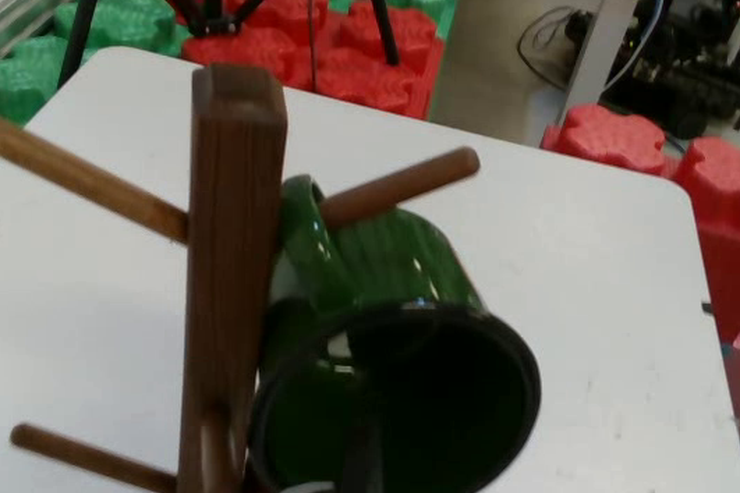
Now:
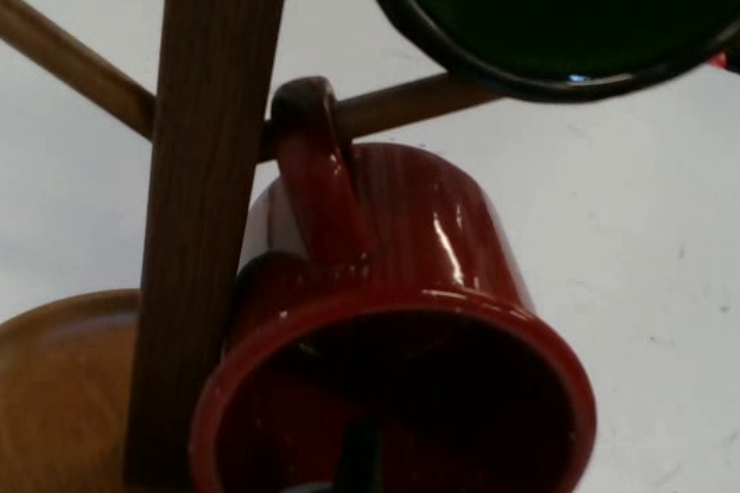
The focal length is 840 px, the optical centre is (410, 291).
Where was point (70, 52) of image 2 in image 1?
[128, 465]
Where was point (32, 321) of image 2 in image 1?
out of view
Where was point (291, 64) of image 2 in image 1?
hidden
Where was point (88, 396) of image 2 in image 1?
out of view
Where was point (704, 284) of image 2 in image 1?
[606, 413]
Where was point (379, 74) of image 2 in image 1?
hidden
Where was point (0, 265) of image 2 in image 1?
[70, 472]
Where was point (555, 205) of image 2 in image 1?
hidden
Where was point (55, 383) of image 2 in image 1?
out of view
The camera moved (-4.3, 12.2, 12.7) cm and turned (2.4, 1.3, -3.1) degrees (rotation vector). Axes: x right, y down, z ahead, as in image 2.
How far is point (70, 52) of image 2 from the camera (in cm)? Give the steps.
Same point in image 1: (128, 465)
Lens distortion: small
Corrected for the turn = (128, 465) rotated by (-2.4, -1.3, 3.1) degrees = (94, 487)
Shift in y = 487 - 52 = 435 px
Pixels from centre = 487 - 291 = 196 px
Depth = (focal length * move down - pixels from centre * move ahead) / shift = (840 * 12.2 - 196 * 12.7) / 435 = (10248 - 2489.2) / 435 = 7758.8 / 435 = 17.8 cm
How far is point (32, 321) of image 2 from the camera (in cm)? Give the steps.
Same point in image 1: out of view, so can't triangulate
Depth ~ 29.3 cm
